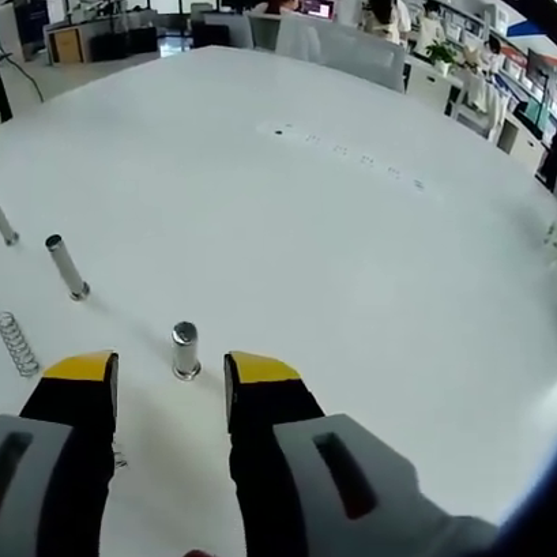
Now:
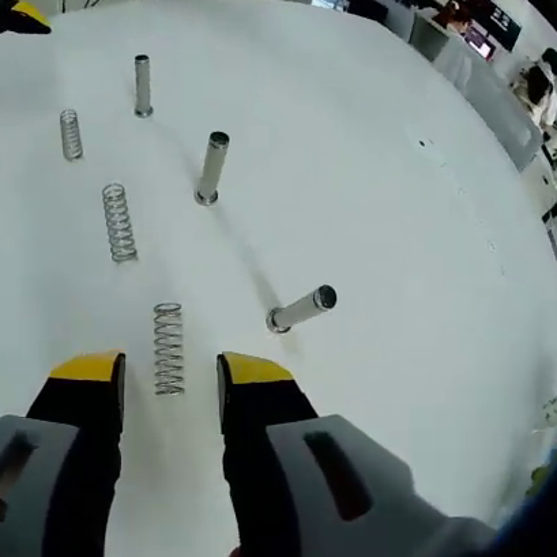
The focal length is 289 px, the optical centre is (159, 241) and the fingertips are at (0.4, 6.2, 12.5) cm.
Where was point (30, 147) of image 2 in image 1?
out of view
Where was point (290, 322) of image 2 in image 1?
[192, 364]
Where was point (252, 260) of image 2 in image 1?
[144, 330]
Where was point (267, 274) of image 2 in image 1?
[160, 335]
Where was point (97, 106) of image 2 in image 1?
out of view
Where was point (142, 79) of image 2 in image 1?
out of view
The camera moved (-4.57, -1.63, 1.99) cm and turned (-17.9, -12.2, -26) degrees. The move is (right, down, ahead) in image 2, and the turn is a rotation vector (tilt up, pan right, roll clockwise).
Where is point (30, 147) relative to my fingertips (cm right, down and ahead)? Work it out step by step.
Match in image 1: out of view, so can't triangulate
Depth by eye ≈ 23.5 cm
Right of the camera ≈ -11.8 cm
Down from the camera ≈ -8.5 cm
From the fingertips = (right, down, depth) - fingertips = (-11.8, -8.5, 23.5) - (0.4, 6.2, 12.5) = (-12.2, -14.7, 11.0) cm
Is that point where the fingertips would close? no
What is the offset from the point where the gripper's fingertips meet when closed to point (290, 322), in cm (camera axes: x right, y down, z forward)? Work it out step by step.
Match in image 1: (192, 364)
Lens distortion: too large to triangulate
Depth by eye ≈ 14.6 cm
Right of the camera ≈ 7.4 cm
Down from the camera ≈ 4.5 cm
From the fingertips = (right, down, depth) - fingertips = (7.4, 4.5, 14.6) - (0.4, 6.2, 12.5) = (7.0, -1.7, 2.1) cm
Is that point where the fingertips would close? no
